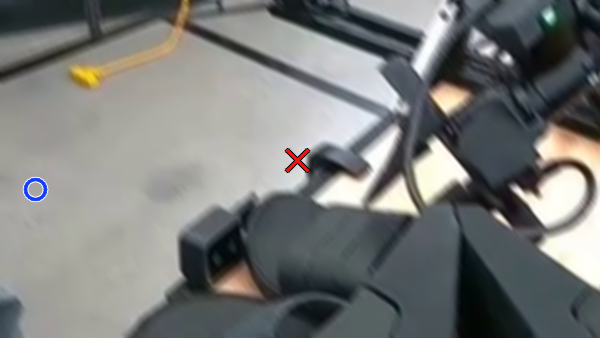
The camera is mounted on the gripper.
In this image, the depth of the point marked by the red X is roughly 6.4 feet.
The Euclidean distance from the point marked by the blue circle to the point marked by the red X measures 2.2 feet.
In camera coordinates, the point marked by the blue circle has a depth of 5.9 feet.
